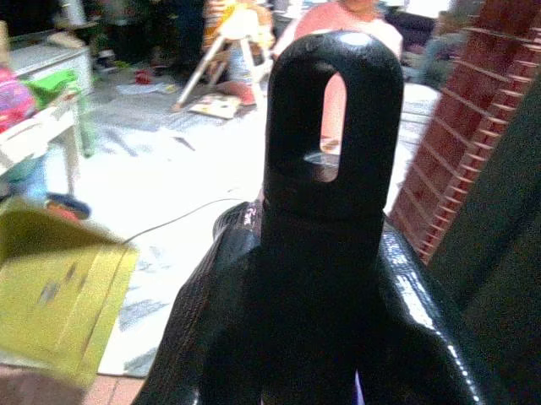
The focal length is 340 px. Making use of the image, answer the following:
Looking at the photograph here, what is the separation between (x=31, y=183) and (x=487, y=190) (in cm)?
128.1

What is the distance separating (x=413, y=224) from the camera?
643 millimetres

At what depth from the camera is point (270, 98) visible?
0.06 metres

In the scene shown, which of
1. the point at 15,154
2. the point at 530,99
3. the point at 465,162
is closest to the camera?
the point at 530,99

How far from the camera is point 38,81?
3.297 ft

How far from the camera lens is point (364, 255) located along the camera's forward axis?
61 millimetres

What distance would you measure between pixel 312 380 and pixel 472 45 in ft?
2.07

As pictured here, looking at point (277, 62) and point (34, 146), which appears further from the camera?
point (34, 146)

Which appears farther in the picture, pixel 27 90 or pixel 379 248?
pixel 27 90

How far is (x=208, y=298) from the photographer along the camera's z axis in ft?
0.19

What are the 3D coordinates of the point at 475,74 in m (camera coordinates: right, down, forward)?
(0.312, -0.189, 0.518)

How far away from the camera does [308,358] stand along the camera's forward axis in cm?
6.4

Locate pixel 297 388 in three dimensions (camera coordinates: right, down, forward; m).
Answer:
(0.005, 0.037, 0.066)

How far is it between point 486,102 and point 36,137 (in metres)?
1.06

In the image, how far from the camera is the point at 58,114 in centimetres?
103.1

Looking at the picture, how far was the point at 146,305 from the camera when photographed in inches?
38.08

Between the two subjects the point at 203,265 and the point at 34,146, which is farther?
the point at 34,146

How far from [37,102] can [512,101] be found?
1115 millimetres

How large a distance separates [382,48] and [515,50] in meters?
0.51

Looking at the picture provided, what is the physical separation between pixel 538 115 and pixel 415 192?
245 millimetres

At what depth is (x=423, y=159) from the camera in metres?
0.64

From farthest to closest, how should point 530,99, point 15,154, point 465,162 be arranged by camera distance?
point 15,154 → point 465,162 → point 530,99

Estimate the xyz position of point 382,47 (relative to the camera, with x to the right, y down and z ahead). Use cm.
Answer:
(2.0, -2.7, 6.0)
